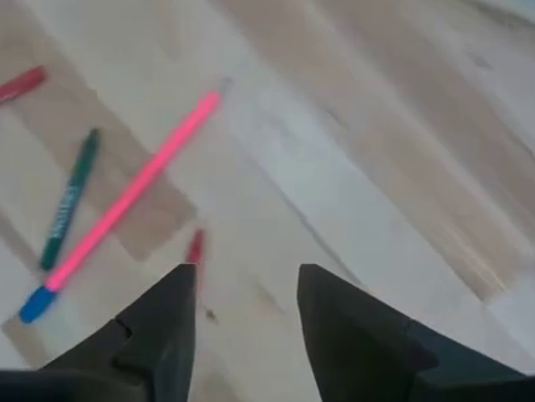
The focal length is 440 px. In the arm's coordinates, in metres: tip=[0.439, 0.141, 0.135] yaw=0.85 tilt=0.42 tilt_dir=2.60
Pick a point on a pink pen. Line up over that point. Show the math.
Pink pen: at (127, 203)
Spot straight below the gripper: (243, 250)
Error right in the image ~ -0.068 m
Error up in the image ~ 0.026 m
Image right, in the arm's axes = (cos(yaw), sin(yaw)) = (cos(0.85), sin(0.85)) = (0.660, 0.751)
Image up, in the arm's axes = (-sin(yaw), cos(yaw)) = (-0.751, 0.660)
Move = error right * image right + error up * image up = -0.068 * (0.660, 0.751) + 0.026 * (-0.751, 0.660) = (-0.064, -0.034) m
Goal = tip + move = (0.439, 0.141) + (-0.064, -0.034) = (0.375, 0.107) m
Distance to move = sqrt((-0.064)**2 + (-0.034)**2) = 0.072 m
Lined up already (within 0.02 m)? 0.072 >= 0.02, so no
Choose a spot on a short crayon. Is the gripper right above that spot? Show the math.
Short crayon: at (66, 217)
Spot straight below the gripper: (243, 250)
Error right in the image ~ -0.104 m
Error up in the image ~ 0.018 m
Image right, in the arm's axes = (cos(yaw), sin(yaw)) = (cos(0.85), sin(0.85)) = (0.660, 0.751)
Image up, in the arm's axes = (-sin(yaw), cos(yaw)) = (-0.751, 0.660)
Move = error right * image right + error up * image up = -0.104 * (0.660, 0.751) + 0.018 * (-0.751, 0.660) = (-0.082, -0.066) m
Goal = tip + move = (0.439, 0.141) + (-0.082, -0.066) = (0.357, 0.075) m
Distance to move = sqrt((-0.082)**2 + (-0.066)**2) = 0.105 m
Lined up (within 0.02 m)? 0.105 >= 0.02, so no
